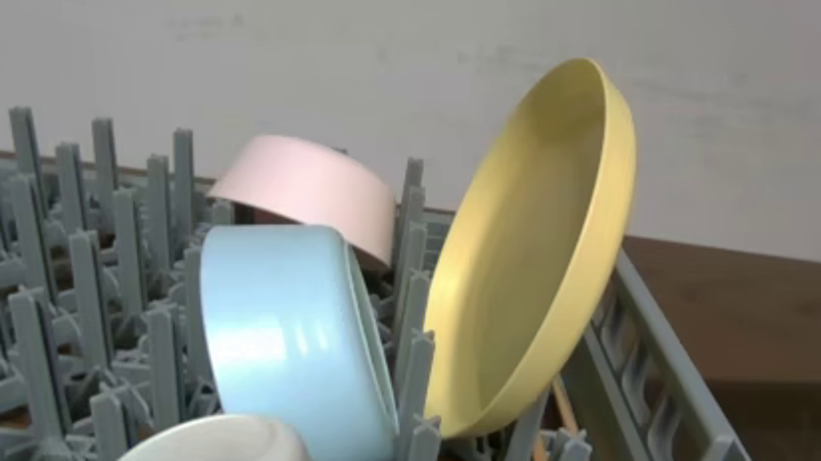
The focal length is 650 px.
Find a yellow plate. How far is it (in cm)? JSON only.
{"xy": [539, 221], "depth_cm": 31.0}
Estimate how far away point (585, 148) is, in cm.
28.5
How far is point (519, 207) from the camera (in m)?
0.33
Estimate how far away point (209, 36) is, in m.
0.54
